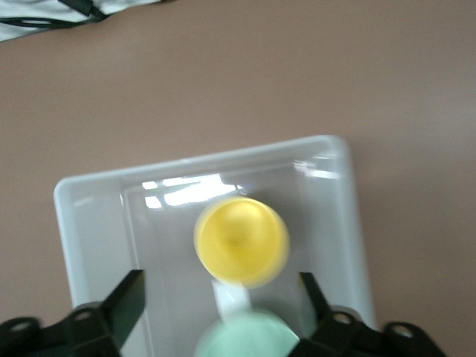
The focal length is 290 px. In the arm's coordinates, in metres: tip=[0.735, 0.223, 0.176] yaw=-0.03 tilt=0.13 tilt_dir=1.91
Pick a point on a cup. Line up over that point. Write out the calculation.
Cup: pixel (242, 242)
Spot straight below the gripper: (236, 248)
Gap right in the picture ~ 0.006 m
Gap up in the picture ~ 0.005 m
Picture right, in the arm's axes = (cos(yaw), sin(yaw)) = (cos(-0.03), sin(-0.03)) = (1.000, -0.030)
Picture up, in the arm's axes = (-sin(yaw), cos(yaw)) = (0.030, 1.000)
Move = gap right * picture right + gap up * picture up = 0.006 * (1.000, -0.030) + 0.005 * (0.030, 1.000) = (0.006, 0.005) m
New position = tip + move = (0.735, 0.223) + (0.006, 0.005) = (0.741, 0.228) m
Length of the move = sqrt(0.006**2 + 0.005**2) = 0.008 m
Lined up to begin with (within 0.02 m)? 0.008 < 0.02, so yes
